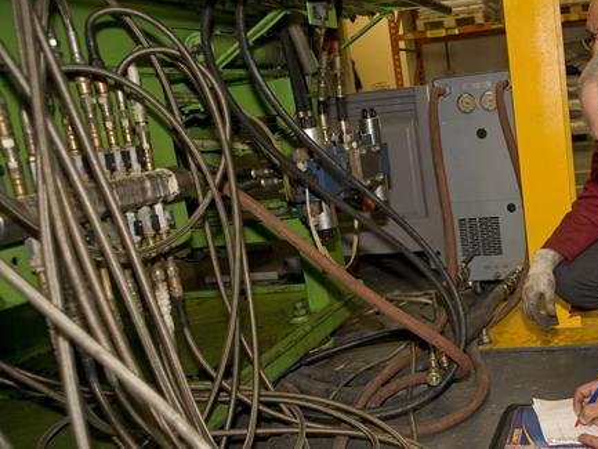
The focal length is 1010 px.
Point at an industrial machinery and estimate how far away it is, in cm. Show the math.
Position in the image: (461, 169)
Endpoints: (426, 86), (489, 279)
Size in pixels = sqrt((489 - 426)^2 + (279 - 86)^2) = 203 px
Actual size ≈ 63.6 cm
Distance from the camera = focal length * actual size / size in pixels = 1010 * 63.6 / 203 = 316.4 cm
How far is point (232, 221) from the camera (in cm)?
218.5
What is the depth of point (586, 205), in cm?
255.2
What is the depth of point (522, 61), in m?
2.58
